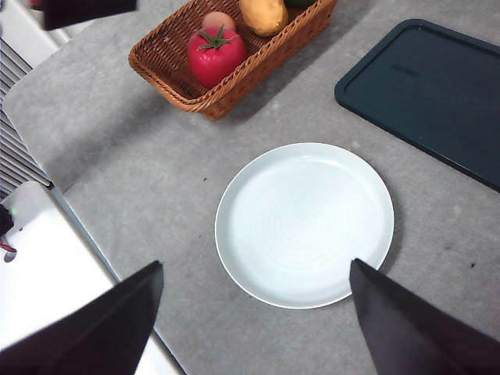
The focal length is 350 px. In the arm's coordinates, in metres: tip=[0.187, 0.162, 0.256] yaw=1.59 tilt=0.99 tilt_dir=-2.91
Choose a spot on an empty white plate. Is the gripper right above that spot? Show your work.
Empty white plate: at (305, 223)
Spot straight below the gripper: (335, 362)
Offset right in the picture ≈ -0.014 m
Offset up in the picture ≈ 0.132 m
Picture right, in the arm's axes = (cos(yaw), sin(yaw)) = (cos(1.59), sin(1.59)) = (-0.019, 1.000)
Picture up, in the arm's axes = (-sin(yaw), cos(yaw)) = (-1.000, -0.019)
Move = offset right × picture right + offset up × picture up = -0.014 × (-0.019, 1.000) + 0.132 × (-1.000, -0.019) = (-0.132, -0.017) m
Goal = tip + move = (0.187, 0.162) + (-0.132, -0.017) = (0.055, 0.145) m
Length of the move = √((-0.132)² + (-0.017)²) = 0.133 m
Lined up (within 0.02 m)? 0.133 ≥ 0.02, so no
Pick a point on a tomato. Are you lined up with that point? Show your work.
Tomato: at (216, 55)
Spot straight below the gripper: (335, 362)
Offset right in the picture ≈ -0.103 m
Offset up in the picture ≈ 0.361 m
Picture right, in the arm's axes = (cos(yaw), sin(yaw)) = (cos(1.59), sin(1.59)) = (-0.019, 1.000)
Picture up, in the arm's axes = (-sin(yaw), cos(yaw)) = (-1.000, -0.019)
Move = offset right × picture right + offset up × picture up = -0.103 × (-0.019, 1.000) + 0.361 × (-1.000, -0.019) = (-0.359, -0.110) m
Goal = tip + move = (0.187, 0.162) + (-0.359, -0.110) = (-0.172, 0.052) m
Length of the move = √((-0.359)² + (-0.110)²) = 0.375 m
Lined up (within 0.02 m)? 0.375 ≥ 0.02, so no
